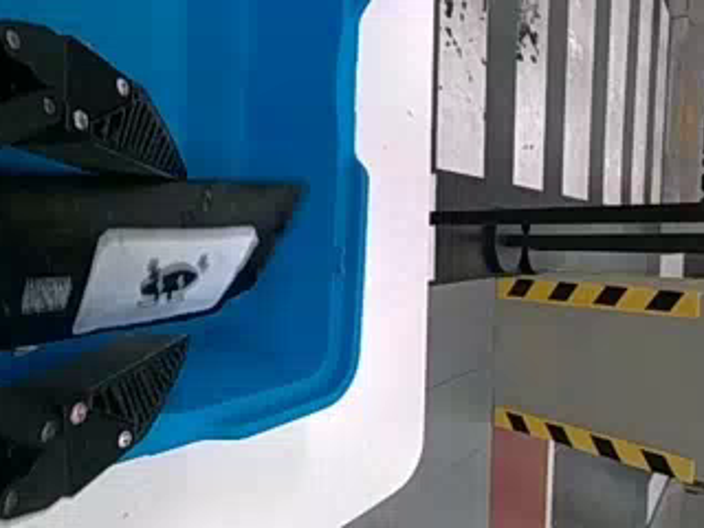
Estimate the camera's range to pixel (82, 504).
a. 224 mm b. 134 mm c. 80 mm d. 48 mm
a
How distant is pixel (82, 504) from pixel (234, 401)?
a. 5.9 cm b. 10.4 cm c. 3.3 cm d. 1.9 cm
b
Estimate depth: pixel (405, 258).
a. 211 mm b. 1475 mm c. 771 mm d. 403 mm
d
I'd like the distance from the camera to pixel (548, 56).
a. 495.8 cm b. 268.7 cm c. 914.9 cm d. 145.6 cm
b
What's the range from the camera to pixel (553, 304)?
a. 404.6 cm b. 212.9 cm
b
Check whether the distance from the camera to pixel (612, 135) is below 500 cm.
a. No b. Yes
b
